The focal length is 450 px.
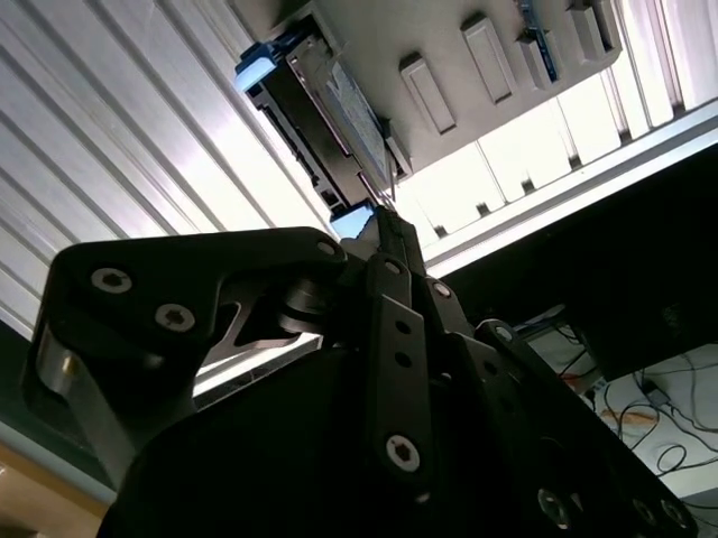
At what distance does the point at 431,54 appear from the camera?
300mm

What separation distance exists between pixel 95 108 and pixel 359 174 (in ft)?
0.823

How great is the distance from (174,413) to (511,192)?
343mm

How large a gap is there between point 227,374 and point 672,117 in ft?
1.523

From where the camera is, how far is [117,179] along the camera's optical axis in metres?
0.360

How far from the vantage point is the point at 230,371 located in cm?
47.3

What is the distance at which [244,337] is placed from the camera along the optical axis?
0.355ft

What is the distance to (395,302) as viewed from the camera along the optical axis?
0.324 feet

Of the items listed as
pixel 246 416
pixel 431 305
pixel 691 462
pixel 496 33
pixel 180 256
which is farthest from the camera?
pixel 691 462

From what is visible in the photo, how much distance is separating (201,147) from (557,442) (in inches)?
13.09

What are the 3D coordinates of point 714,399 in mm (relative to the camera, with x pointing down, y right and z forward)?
(424, 1131, 1393)

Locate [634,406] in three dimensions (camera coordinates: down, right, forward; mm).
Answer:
(460, 907, 1440)

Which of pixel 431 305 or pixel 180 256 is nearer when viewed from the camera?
pixel 180 256

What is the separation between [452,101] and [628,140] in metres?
0.145

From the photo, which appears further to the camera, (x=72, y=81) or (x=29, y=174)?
(x=29, y=174)

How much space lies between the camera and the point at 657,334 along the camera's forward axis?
106.1cm

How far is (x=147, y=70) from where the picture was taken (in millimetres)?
315

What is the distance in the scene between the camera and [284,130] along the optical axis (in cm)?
18.5

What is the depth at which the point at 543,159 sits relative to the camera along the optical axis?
1.145 feet

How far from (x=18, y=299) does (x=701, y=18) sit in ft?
1.983

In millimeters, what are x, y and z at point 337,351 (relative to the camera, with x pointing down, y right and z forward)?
(17, -4, 88)

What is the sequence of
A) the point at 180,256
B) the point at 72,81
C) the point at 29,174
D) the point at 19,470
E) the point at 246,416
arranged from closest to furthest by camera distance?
the point at 246,416, the point at 180,256, the point at 72,81, the point at 29,174, the point at 19,470

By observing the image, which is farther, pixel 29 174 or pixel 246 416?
pixel 29 174
